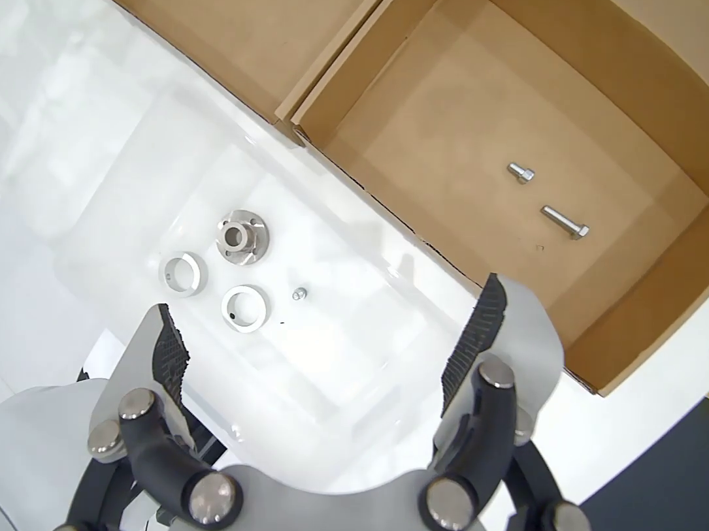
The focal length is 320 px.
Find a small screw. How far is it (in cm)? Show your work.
Position in the image: (577, 230)
Opposite edges: (543, 214), (585, 235)
Size in pixels = √((585 − 543)² + (235 − 214)²) = 47 px
Real size ≈ 3.9 cm
Depth = focal length × real size ÷ size in pixels = 320 × 3.9 ÷ 47 = 26.6 cm
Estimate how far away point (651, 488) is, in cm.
27.9
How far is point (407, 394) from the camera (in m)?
0.321
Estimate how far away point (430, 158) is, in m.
0.286
